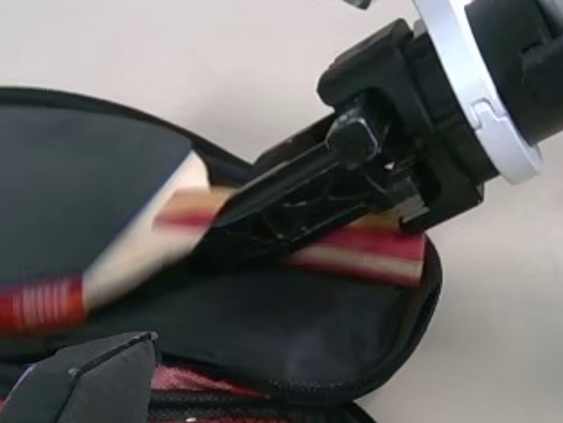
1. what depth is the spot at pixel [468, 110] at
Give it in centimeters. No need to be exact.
Depth: 19 cm.
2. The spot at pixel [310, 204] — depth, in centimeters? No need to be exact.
Around 23 cm.
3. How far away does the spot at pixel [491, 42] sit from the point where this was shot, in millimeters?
Around 192 mm.
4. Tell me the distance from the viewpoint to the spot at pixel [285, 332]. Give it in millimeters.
Somewhere near 227 mm.
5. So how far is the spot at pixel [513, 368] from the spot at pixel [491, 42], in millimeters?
Roughly 109 mm.
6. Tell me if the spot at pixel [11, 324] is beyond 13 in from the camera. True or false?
False
